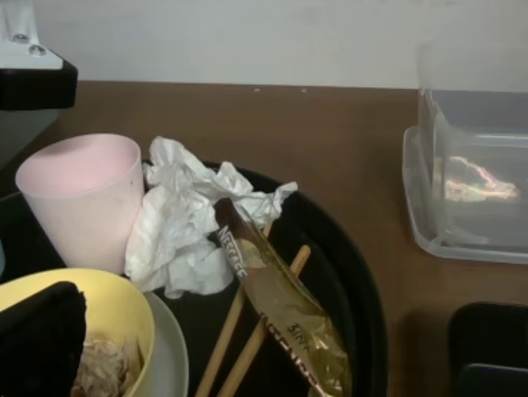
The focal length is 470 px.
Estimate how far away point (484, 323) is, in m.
0.248
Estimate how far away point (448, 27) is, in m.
0.572
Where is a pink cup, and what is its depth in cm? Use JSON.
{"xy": [80, 177], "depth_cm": 33.4}
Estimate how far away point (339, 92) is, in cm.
61.2
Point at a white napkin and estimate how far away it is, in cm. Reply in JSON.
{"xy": [175, 260], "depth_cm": 31.1}
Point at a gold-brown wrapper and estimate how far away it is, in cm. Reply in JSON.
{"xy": [299, 324], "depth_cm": 26.2}
